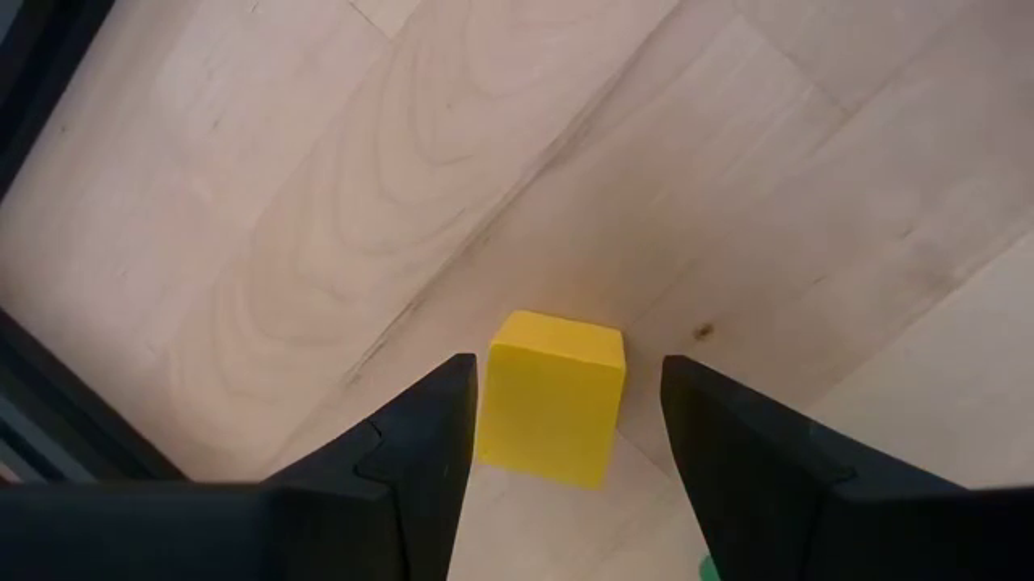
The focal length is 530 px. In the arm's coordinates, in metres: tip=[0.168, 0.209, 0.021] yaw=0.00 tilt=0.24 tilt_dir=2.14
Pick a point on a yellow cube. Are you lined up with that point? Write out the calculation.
Yellow cube: at (554, 396)
Where the gripper would land: (569, 386)
Offset right in the picture ≈ -0.003 m
Offset up in the picture ≈ -0.002 m
Picture right, in the arm's axes = (cos(yaw), sin(yaw)) = (cos(0.00), sin(0.00)) = (1.000, 0.000)
Picture up, in the arm's axes = (-sin(yaw), cos(yaw)) = (0.000, 1.000)
Move = offset right × picture right + offset up × picture up = -0.003 × (1.000, 0.000) + (-0.002) × (0.000, 1.000) = (-0.003, -0.002) m
Goal = tip + move = (0.168, 0.209) + (-0.003, -0.002) = (0.165, 0.207) m
Distance to move = √((-0.003)² + (-0.002)²) = 0.004 m
Lined up (within 0.02 m)? 0.004 < 0.02, so yes
